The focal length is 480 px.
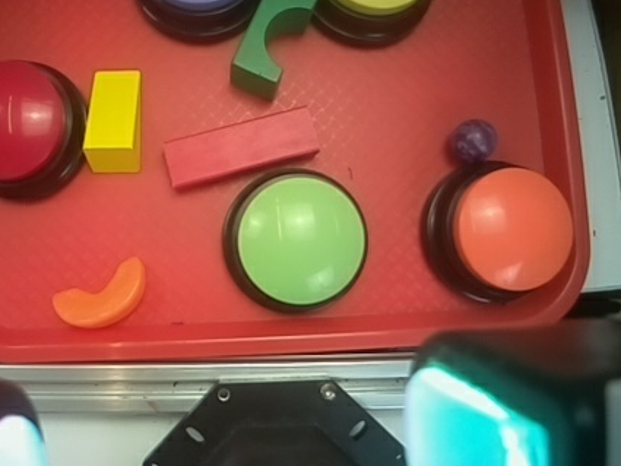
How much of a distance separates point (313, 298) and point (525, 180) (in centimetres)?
14.4

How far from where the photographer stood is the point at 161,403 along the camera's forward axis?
0.306 meters

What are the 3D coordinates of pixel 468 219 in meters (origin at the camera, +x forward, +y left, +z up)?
(0.296, -0.092, 0.008)

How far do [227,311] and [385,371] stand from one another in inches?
4.29

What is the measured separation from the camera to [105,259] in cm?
30.4

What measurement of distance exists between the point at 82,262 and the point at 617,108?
384mm

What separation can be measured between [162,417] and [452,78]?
298mm

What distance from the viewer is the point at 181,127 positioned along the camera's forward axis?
0.313 m

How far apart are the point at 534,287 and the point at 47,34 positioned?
0.352 m

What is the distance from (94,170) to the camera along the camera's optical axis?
0.985 ft

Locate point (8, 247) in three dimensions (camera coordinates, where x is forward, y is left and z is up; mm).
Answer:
(296, 202, -10)

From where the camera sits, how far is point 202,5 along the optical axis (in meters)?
0.291

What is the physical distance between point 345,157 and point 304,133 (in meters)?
0.034

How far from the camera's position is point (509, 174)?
302mm

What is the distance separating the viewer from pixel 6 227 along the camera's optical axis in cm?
29.6

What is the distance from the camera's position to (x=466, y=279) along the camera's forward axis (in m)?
0.307

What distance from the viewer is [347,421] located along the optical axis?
11.24 inches

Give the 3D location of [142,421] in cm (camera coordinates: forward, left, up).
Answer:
(30.7, 11.0, -12.7)
